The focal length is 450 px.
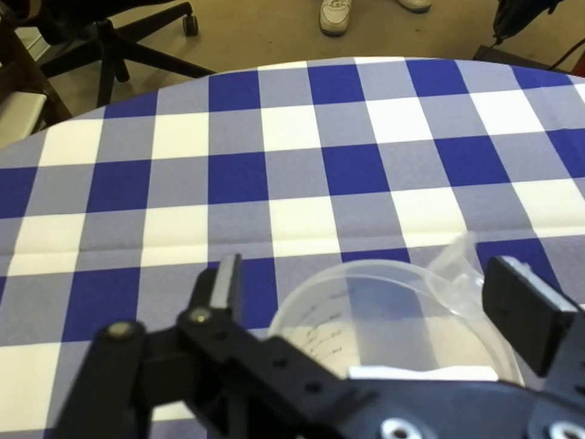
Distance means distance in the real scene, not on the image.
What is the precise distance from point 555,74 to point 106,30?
113.9 cm

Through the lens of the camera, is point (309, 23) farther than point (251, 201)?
Yes

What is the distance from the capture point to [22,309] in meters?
0.255

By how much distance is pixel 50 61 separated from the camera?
116.6 cm

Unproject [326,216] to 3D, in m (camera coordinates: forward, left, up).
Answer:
(0.288, -0.021, 0.002)

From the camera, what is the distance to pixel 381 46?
5.004 ft

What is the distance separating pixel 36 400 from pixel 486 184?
0.295m

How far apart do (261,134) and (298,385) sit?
0.854 feet

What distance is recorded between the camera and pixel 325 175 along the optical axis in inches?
12.03

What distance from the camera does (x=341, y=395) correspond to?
0.269 feet

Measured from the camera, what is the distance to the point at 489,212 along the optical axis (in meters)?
0.288

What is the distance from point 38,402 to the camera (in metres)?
0.227

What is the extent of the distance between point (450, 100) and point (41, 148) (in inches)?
12.10

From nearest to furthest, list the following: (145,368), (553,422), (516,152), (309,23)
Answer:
1. (553,422)
2. (145,368)
3. (516,152)
4. (309,23)

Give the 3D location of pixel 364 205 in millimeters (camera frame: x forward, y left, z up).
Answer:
(291, -47, 9)

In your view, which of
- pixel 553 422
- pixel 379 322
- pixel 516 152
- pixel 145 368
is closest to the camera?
pixel 553 422

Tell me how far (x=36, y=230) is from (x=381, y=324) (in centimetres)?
22.3

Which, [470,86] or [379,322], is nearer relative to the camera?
[379,322]

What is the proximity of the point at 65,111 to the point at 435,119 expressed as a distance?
72.8 cm

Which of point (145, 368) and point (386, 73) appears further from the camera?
point (386, 73)

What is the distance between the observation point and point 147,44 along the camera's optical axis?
156.4cm

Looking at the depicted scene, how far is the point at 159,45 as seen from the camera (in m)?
1.562

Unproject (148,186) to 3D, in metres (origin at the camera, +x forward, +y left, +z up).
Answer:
(0.303, 0.098, 0.023)
